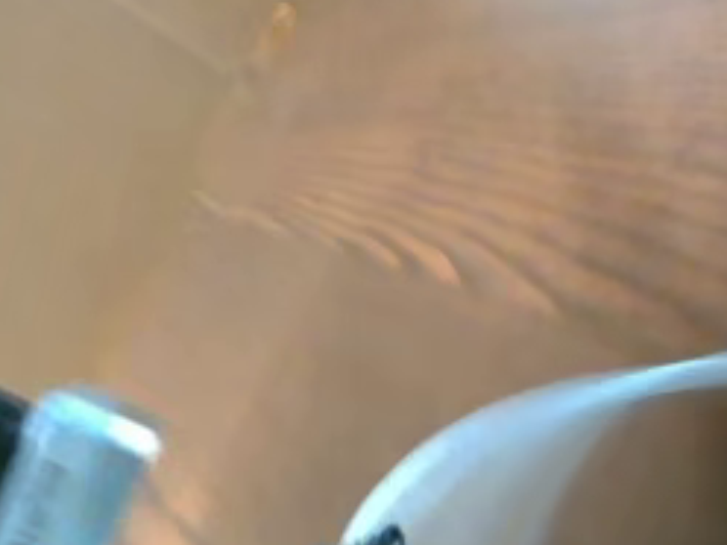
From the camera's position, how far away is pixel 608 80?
1.389 ft

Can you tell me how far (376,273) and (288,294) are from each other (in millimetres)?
99

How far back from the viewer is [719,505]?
27.6 cm

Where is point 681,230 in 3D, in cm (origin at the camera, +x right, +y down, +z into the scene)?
(11.1, -1.5, 34.1)

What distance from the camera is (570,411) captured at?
341 millimetres

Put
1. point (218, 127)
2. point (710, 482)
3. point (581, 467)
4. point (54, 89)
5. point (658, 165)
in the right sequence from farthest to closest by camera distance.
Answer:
point (218, 127) > point (54, 89) > point (658, 165) > point (581, 467) > point (710, 482)

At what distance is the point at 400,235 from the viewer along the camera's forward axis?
510mm

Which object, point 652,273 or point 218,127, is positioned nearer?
point 652,273

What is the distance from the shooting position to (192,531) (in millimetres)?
541

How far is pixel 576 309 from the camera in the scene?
36.7 centimetres

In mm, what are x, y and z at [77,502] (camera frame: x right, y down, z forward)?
(-58, 46, 187)

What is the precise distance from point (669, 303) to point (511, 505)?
9.0cm

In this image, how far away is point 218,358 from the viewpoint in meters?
0.639

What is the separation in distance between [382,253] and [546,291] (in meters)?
0.149

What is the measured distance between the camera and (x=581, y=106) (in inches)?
16.94

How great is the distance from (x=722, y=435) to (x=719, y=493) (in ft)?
0.059

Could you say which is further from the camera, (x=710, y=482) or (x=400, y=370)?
(x=400, y=370)

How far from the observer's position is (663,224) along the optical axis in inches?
13.79

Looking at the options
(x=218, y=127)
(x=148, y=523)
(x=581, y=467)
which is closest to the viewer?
(x=581, y=467)

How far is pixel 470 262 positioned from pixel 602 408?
12.7 cm

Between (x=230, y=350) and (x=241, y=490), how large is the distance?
0.425 feet

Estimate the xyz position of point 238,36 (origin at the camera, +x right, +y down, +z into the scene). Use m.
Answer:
(-0.119, -0.223, 0.900)
